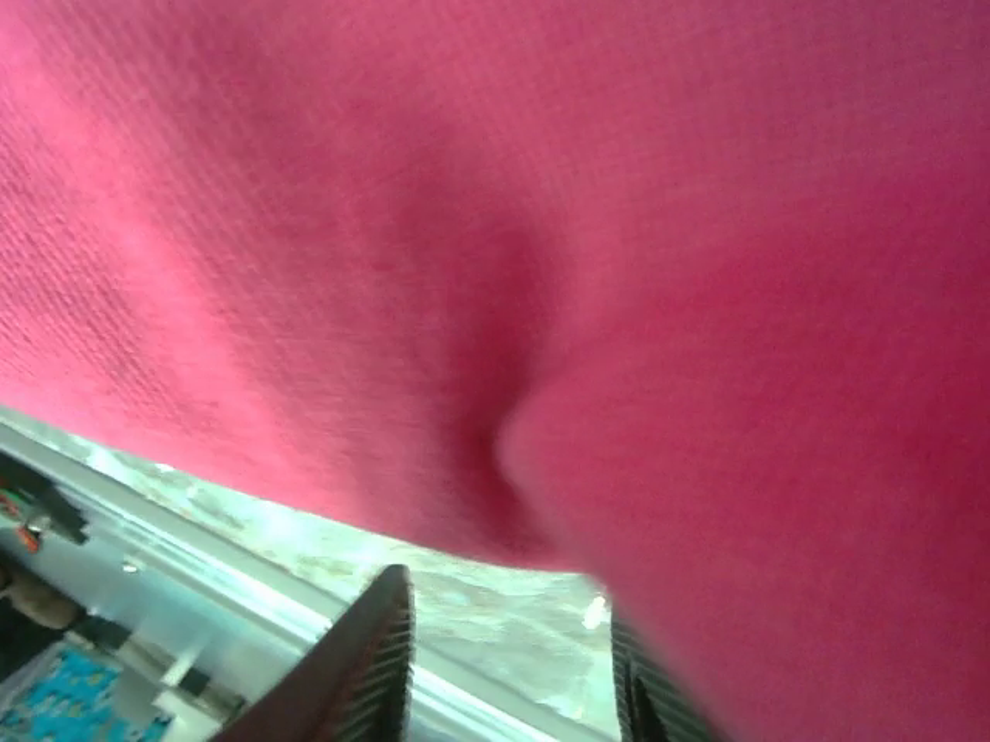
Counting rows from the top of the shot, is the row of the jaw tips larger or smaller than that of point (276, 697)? smaller
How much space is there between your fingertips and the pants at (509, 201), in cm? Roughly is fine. 6
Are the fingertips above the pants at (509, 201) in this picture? no
